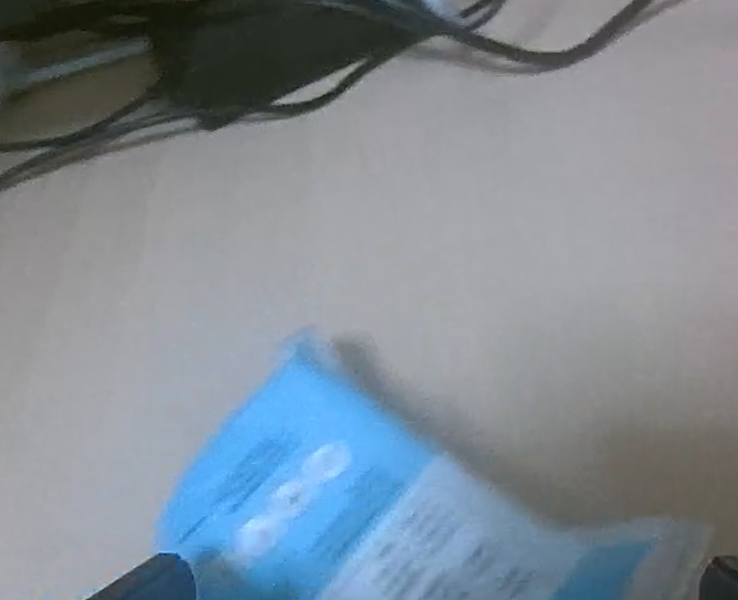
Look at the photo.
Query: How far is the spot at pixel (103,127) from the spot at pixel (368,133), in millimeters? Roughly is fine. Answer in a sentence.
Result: A string stretched from the spot at pixel (103,127) to the spot at pixel (368,133) would measure 116 mm.
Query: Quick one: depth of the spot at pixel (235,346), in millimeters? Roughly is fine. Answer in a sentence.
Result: The camera's distance to the spot at pixel (235,346) comes out to 257 mm.
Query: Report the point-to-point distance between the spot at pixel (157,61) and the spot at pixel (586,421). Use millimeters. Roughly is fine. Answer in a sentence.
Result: The 3D distance between the spot at pixel (157,61) and the spot at pixel (586,421) comes to 244 mm.
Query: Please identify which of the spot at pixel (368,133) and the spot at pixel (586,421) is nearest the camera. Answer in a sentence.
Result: Checking the spot at pixel (368,133) against the spot at pixel (586,421), the one with less depth is the spot at pixel (586,421).
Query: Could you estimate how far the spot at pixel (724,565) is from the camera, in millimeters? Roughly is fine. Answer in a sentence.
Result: Judging by eye, the spot at pixel (724,565) is 119 mm from the camera.
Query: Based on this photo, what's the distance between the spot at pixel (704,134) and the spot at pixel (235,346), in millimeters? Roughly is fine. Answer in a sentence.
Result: The spot at pixel (704,134) and the spot at pixel (235,346) sit about 197 mm from each other.
